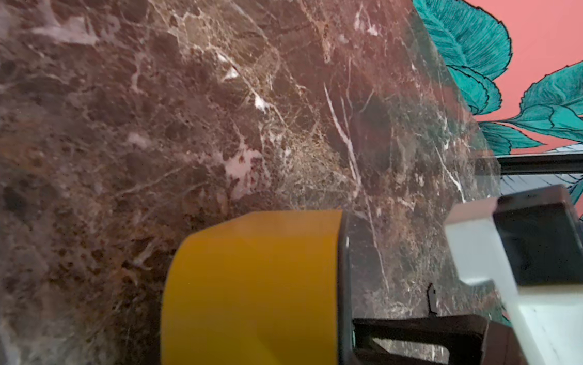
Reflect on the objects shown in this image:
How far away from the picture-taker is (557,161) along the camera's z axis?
77.8cm

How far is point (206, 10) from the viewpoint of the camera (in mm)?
153

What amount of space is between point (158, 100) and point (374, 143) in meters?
0.202

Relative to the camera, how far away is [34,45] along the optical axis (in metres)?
0.097

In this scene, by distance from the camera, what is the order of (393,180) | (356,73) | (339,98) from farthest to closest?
(393,180) > (356,73) > (339,98)

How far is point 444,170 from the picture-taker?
0.451 meters

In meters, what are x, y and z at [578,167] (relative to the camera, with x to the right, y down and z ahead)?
(0.553, -0.032, 0.761)

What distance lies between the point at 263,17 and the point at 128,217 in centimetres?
12.4

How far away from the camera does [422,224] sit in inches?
15.08

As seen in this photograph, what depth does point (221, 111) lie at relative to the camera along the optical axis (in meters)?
0.160

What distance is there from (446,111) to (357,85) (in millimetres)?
246

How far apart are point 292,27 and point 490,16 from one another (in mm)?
358

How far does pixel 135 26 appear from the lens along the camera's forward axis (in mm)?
124

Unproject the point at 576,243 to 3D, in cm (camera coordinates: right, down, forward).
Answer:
(10.5, 2.0, 14.7)

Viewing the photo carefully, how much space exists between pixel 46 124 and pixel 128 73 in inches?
1.36

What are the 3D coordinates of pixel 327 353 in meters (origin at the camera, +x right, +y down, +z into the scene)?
(0.007, 0.034, 0.078)

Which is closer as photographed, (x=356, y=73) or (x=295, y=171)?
(x=295, y=171)

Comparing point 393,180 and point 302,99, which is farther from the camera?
point 393,180

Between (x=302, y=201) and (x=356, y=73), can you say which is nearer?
(x=302, y=201)

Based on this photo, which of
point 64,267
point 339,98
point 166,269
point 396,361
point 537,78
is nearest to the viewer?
point 64,267

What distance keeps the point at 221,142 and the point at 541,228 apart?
13.3cm

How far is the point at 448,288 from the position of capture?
449 mm

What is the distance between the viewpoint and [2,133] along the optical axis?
91 mm
